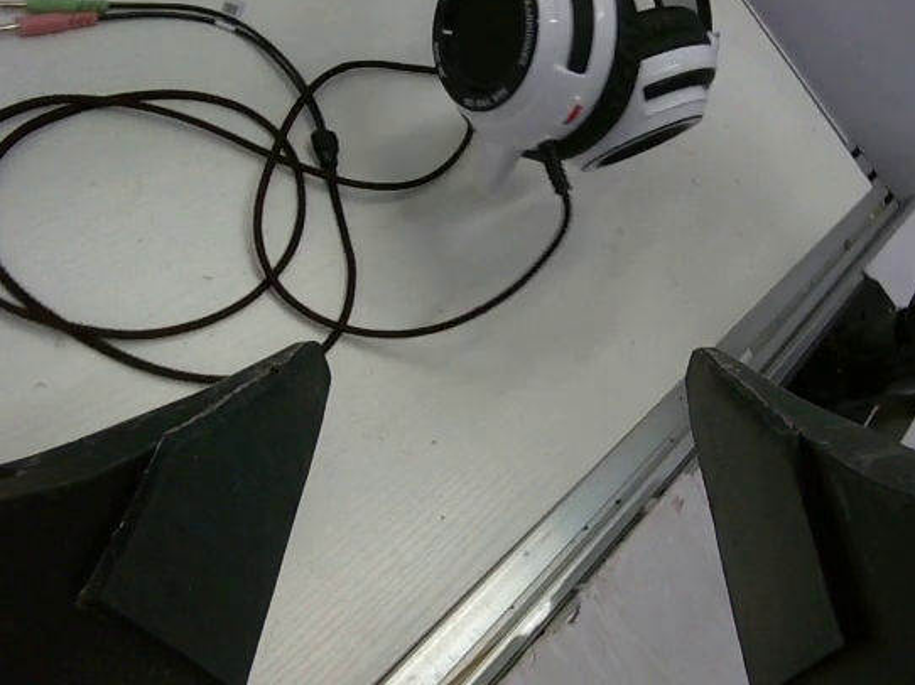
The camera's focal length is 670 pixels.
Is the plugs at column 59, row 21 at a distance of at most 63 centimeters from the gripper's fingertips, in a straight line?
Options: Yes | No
Yes
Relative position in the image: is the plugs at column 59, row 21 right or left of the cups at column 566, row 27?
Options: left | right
left
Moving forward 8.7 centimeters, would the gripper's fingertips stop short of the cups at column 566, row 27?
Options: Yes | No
Yes
